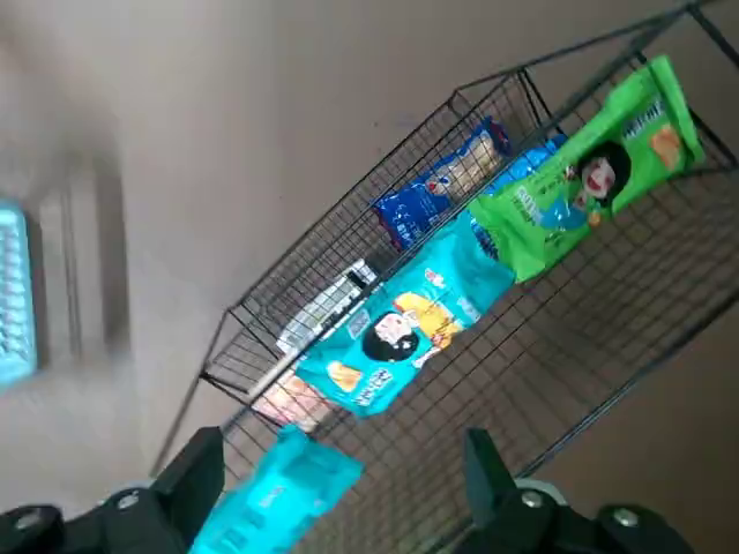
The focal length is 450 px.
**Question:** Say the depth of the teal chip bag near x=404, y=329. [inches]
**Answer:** 9.3

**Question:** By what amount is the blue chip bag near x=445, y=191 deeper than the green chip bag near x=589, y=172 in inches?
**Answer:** 12.9

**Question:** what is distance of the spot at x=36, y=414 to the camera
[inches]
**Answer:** 26.4

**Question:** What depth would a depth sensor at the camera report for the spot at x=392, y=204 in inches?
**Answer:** 22.0

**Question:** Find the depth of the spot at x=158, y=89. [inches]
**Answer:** 24.1

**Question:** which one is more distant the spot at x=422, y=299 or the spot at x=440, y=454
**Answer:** spot at x=440, y=454

